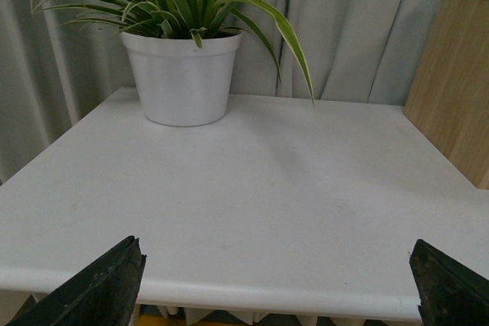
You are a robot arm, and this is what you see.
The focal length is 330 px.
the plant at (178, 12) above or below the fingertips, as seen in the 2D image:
Above.
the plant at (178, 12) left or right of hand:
Left.
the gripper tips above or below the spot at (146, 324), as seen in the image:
Above.
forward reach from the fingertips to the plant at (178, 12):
38.1 cm.
